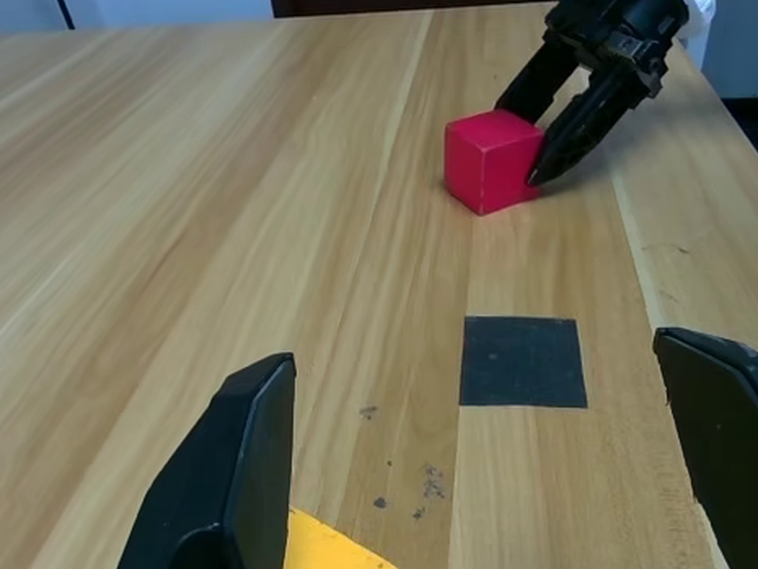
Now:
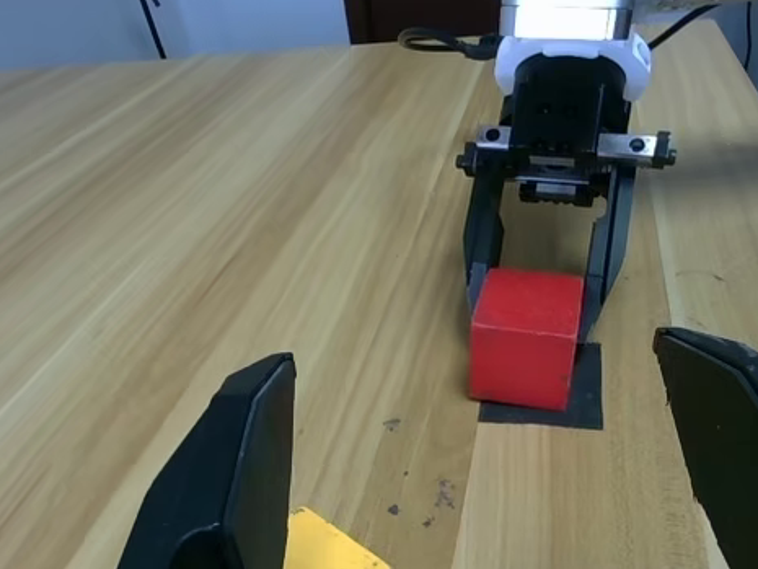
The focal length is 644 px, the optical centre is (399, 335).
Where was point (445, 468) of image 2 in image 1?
[430, 455]
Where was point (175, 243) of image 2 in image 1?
[111, 226]
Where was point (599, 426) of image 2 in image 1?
[583, 404]
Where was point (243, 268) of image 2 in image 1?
[190, 251]
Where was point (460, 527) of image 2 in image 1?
[453, 516]
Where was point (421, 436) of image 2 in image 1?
[401, 422]
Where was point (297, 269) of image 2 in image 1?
[250, 251]
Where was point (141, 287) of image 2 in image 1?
[77, 275]
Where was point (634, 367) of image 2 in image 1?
[612, 343]
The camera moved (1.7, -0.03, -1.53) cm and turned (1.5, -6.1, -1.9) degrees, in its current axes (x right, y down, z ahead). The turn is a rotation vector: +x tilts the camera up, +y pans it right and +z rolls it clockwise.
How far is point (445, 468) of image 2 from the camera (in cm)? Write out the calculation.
Match in image 1: (430, 455)
Lens distortion: small
With the camera's turn undone = (430, 455) rotated by (-1.5, 6.1, 1.9) degrees = (495, 476)
Disparity in x = 495 - 445 = 50 px
Pixels from centre = 495 - 399 = 96 px
Depth = (focal length * move right - pixels from centre * move ahead) / disparity = (644 * 1.7 - 96 * (-1.53)) / 50 = (1094.8 - (-146.88)) / 50 = 1241.68 / 50 = 24.8 cm
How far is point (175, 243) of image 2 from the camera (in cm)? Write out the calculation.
Match in image 1: (111, 226)
Lens distortion: small
With the camera's turn undone = (111, 226) rotated by (-1.5, 6.1, 1.9) degrees = (194, 239)
Disparity in x = 194 - 175 = 19 px
Pixels from centre = 194 - 399 = -205 px
Depth = (focal length * move right - pixels from centre * move ahead) / disparity = (644 * 1.7 - (-205) * (-1.53)) / 19 = (1094.8 - 313.65) / 19 = 781.15 / 19 = 41.1 cm
